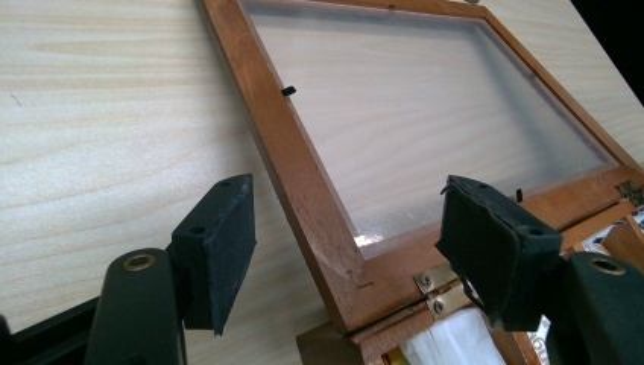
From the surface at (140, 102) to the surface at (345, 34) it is 5.6 inches.
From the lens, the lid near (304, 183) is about 4.8 inches away.
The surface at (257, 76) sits 5.7 inches from the camera.
